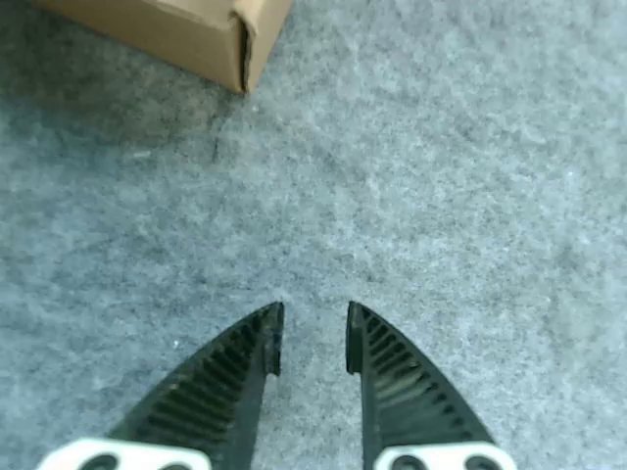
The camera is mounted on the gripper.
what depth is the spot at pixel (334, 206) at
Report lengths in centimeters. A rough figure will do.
14 centimeters

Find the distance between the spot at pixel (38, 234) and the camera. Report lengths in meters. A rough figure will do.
0.12 meters

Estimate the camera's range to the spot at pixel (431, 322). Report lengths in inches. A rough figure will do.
5 inches

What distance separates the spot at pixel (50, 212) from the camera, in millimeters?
126 millimeters

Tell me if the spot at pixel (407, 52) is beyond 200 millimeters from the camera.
No

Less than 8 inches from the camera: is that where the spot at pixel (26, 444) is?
Yes

